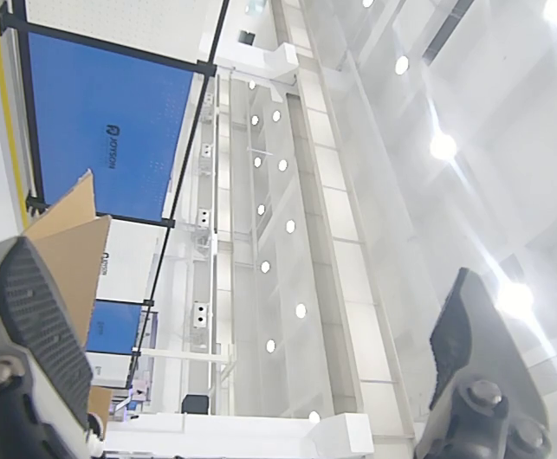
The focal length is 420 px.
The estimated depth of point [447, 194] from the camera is 5.4 metres.
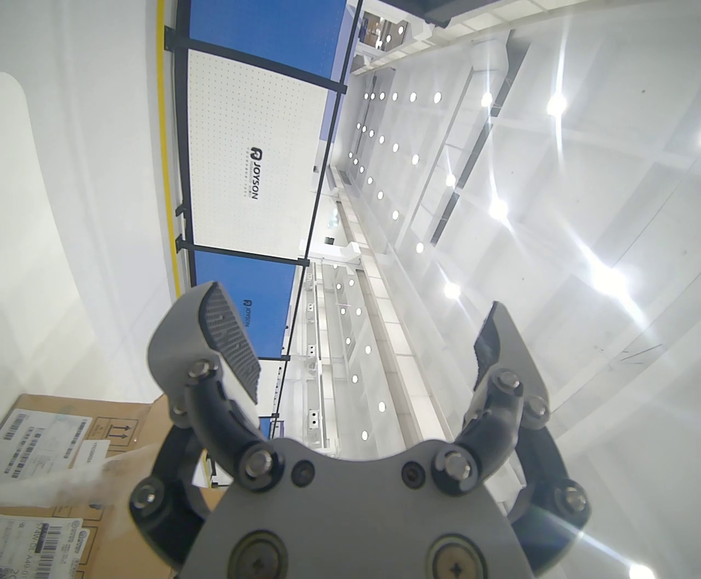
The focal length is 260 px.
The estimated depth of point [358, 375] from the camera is 7.2 metres.
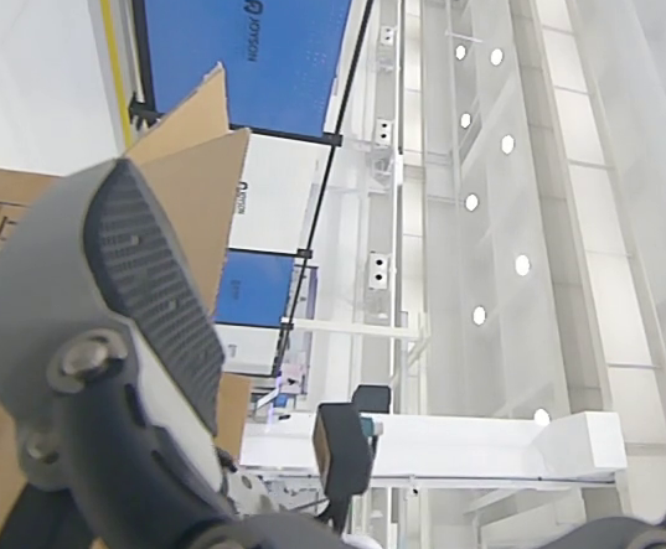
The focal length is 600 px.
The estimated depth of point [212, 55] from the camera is 2.9 metres.
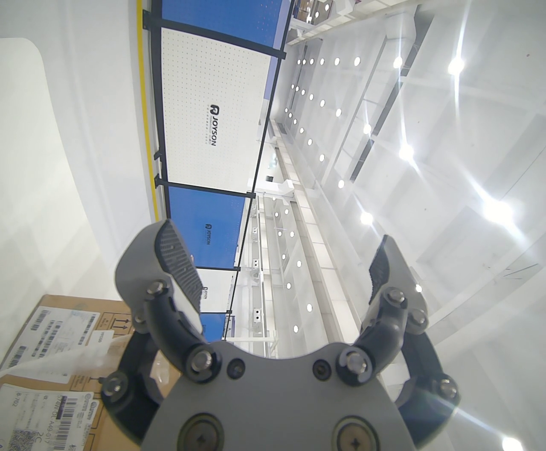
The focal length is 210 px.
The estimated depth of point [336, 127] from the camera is 6.9 metres.
